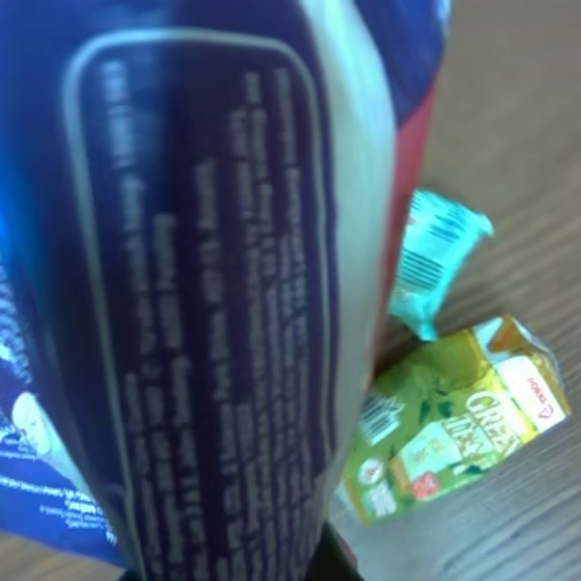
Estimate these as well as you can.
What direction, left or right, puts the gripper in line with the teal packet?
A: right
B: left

A: right

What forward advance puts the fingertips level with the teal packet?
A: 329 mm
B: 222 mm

B: 222 mm

